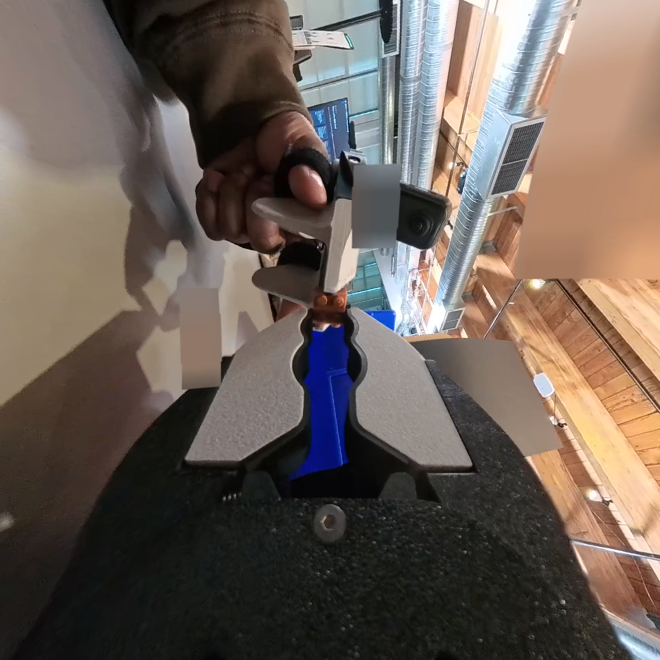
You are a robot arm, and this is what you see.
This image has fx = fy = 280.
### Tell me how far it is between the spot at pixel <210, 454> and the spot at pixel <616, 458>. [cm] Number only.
408.0

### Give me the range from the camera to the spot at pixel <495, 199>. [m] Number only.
2.986

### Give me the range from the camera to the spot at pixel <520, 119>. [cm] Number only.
223.7

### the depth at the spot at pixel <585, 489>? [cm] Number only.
348.7

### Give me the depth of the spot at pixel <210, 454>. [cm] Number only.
6.4

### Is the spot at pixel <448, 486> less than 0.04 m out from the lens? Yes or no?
no

